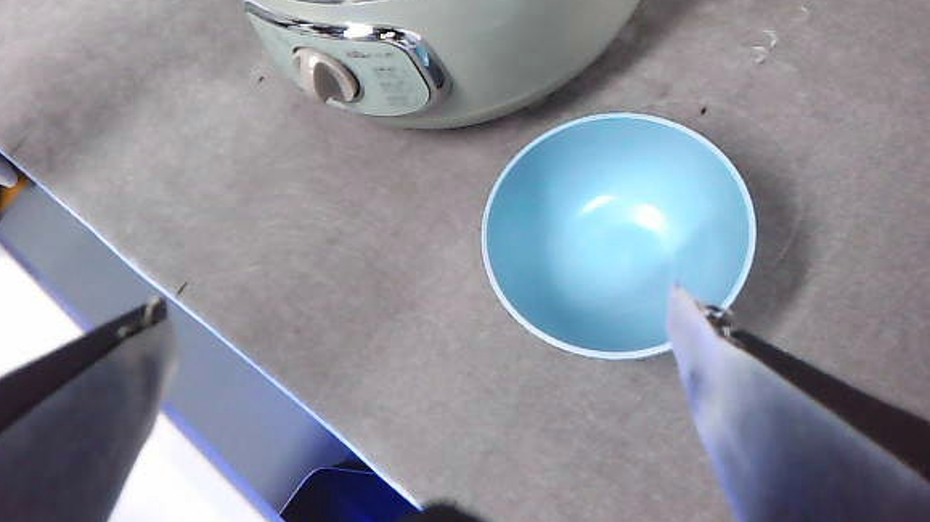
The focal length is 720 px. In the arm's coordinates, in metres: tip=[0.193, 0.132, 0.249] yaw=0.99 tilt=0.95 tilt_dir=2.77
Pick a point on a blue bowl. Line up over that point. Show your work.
Blue bowl: pixel (614, 209)
Where the gripper would land: (570, 506)
Offset right in the image ≈ 0.038 m
Offset up in the image ≈ 0.137 m
Image right, in the arm's axes = (cos(yaw), sin(yaw)) = (cos(0.99), sin(0.99)) = (0.549, 0.836)
Image up, in the arm's axes = (-sin(yaw), cos(yaw)) = (-0.836, 0.549)
Move = offset right × image right + offset up × image up = 0.038 × (0.549, 0.836) + 0.137 × (-0.836, 0.549) = (-0.094, 0.107) m
New position = tip + move = (0.193, 0.132) + (-0.094, 0.107) = (0.099, 0.239) m
Length of the move = √((-0.094)² + 0.107²) = 0.142 m
Lined up already (within 0.02 m)? 0.142 ≥ 0.02, so no
